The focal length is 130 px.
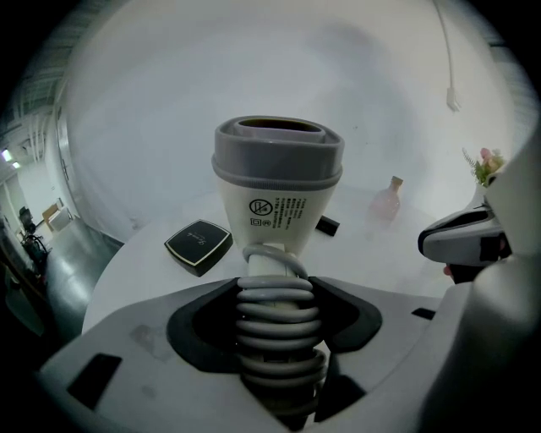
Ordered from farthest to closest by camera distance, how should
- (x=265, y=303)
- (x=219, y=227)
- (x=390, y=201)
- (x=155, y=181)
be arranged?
1. (x=155, y=181)
2. (x=390, y=201)
3. (x=219, y=227)
4. (x=265, y=303)

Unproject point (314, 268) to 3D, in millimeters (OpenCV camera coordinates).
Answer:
(49, 63, 140)

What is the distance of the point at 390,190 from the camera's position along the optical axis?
0.840ft

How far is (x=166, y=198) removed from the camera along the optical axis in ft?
1.673

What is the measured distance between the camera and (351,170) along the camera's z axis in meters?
0.392

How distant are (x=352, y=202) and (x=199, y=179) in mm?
538

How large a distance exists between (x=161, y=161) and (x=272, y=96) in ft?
1.639

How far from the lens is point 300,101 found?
0.991ft

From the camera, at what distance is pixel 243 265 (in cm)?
13.4

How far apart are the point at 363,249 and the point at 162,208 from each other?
31.77 inches

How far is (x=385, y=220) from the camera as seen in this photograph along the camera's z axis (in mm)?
258

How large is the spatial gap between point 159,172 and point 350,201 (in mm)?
747

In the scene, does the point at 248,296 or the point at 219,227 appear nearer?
the point at 248,296

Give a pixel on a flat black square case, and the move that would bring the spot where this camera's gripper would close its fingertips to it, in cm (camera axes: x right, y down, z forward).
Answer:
(197, 247), offset (-9.0, -1.9, 1.5)

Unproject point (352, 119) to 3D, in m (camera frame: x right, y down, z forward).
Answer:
(0.255, -0.306, 0.309)

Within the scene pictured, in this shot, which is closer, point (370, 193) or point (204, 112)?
point (204, 112)

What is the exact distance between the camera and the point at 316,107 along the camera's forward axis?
0.306m

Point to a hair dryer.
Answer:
[278, 202]

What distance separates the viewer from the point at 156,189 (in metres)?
0.487
